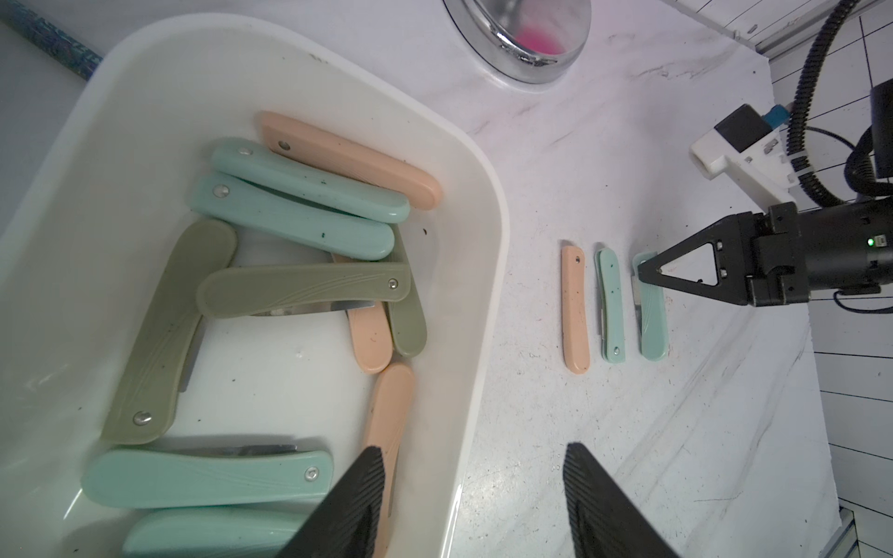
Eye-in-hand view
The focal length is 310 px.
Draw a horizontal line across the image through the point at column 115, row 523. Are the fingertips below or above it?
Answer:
above
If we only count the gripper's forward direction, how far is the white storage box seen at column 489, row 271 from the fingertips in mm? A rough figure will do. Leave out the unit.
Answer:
86
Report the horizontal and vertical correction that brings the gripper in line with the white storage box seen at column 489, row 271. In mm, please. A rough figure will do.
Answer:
right: 15 / up: 18
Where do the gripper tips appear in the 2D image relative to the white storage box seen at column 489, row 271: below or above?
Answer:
below
